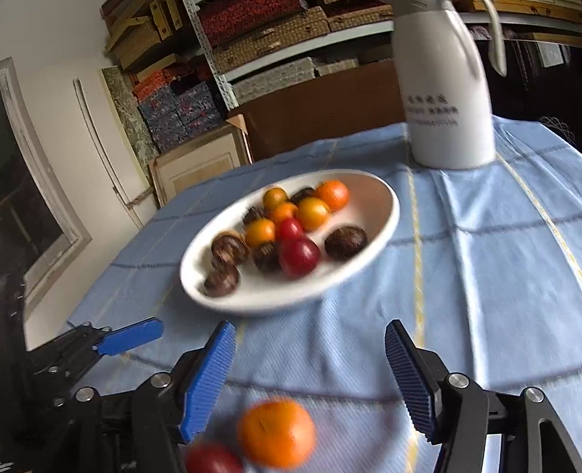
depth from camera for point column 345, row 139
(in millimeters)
613mm
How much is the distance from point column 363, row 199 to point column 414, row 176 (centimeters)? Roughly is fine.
11cm
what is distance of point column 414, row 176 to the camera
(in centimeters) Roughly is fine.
37cm
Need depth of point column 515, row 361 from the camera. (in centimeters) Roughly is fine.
13cm
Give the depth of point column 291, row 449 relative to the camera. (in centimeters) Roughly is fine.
12cm
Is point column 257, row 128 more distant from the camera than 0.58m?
yes
